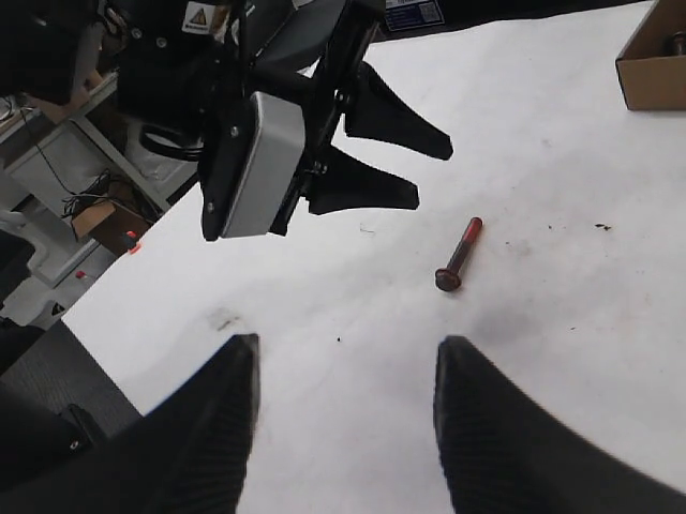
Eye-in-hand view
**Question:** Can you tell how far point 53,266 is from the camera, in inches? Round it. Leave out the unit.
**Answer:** 103

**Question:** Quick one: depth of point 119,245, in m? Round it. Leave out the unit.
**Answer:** 2.31

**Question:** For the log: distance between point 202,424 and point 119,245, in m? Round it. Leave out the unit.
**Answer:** 2.44

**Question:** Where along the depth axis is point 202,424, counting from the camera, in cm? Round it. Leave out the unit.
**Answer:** 8

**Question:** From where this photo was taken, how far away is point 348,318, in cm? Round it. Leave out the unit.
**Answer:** 43

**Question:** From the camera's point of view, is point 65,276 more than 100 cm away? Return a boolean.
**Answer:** True

